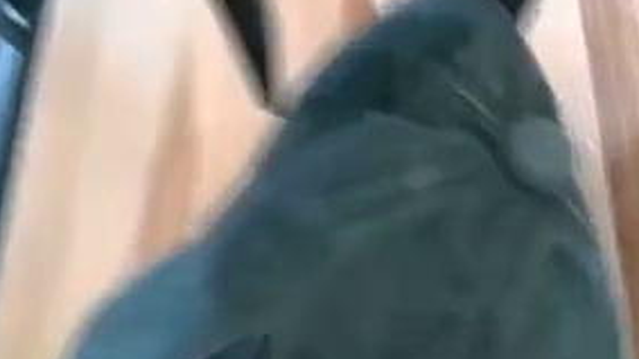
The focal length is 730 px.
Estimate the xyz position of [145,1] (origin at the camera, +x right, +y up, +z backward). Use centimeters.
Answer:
(-9.9, 10.2, -44.5)

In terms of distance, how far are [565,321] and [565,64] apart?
14.1 cm

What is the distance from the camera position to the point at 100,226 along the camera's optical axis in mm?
380

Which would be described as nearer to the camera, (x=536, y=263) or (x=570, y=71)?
(x=536, y=263)

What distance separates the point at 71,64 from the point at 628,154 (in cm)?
34.1

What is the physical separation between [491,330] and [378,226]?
0.035 m

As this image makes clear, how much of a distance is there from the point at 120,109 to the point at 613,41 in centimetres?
26.3

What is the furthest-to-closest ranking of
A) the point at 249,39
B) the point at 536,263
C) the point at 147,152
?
1. the point at 147,152
2. the point at 249,39
3. the point at 536,263

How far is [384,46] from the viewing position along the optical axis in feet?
0.610

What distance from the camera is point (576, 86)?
0.261m

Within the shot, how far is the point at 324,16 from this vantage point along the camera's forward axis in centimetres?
35.3

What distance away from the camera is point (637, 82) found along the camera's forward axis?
248 mm

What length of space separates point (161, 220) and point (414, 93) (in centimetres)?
20.8

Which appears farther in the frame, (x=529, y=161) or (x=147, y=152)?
(x=147, y=152)

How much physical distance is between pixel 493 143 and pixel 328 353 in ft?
0.209

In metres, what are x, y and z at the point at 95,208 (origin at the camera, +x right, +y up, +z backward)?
(-0.113, -0.016, -0.388)

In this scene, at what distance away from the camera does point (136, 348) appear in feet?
0.880

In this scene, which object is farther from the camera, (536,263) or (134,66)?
(134,66)

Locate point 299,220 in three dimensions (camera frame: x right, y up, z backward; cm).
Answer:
(-0.4, -1.0, -18.2)

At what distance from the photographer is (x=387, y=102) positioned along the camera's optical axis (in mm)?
179

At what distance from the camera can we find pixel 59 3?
19.65 inches

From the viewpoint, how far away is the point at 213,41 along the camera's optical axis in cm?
39.3

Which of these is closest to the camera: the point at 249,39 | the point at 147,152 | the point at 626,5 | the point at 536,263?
the point at 536,263
